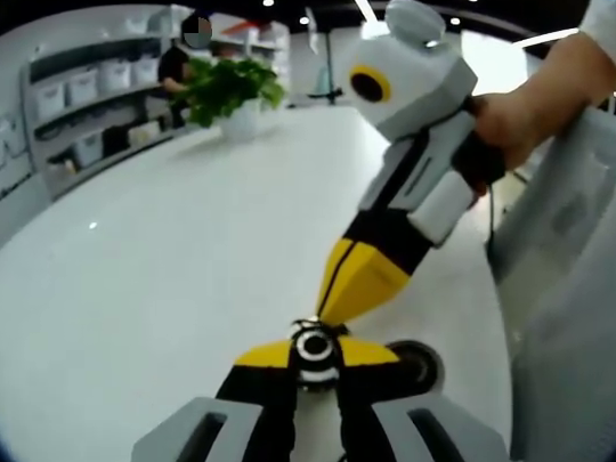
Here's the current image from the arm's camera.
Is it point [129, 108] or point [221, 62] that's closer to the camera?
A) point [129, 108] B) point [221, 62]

B

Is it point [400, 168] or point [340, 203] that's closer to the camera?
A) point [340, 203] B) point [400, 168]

B

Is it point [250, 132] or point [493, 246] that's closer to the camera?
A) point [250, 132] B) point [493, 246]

B

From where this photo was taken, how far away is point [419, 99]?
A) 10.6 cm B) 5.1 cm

A

